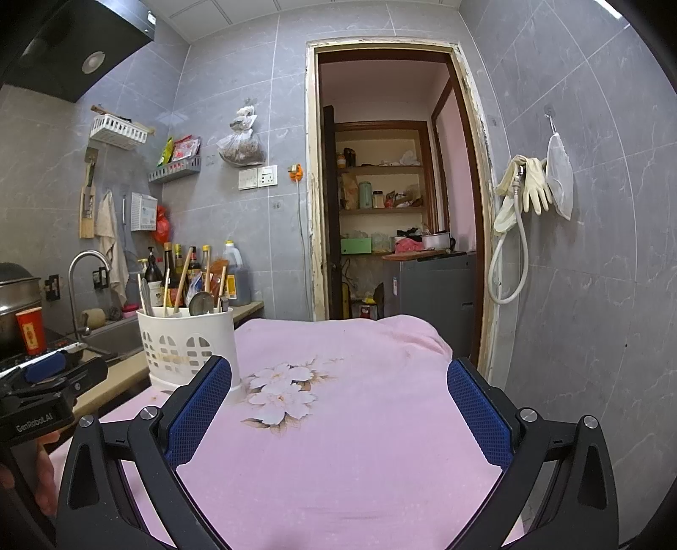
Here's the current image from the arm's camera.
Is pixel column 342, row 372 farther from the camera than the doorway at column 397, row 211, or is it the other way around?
the doorway at column 397, row 211

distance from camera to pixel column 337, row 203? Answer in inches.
~71.0 inches

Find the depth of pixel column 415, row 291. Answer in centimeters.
~132.5 centimeters

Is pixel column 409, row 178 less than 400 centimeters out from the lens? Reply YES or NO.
YES

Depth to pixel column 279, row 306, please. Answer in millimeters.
~1029 millimeters

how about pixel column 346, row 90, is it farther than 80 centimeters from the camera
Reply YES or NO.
YES

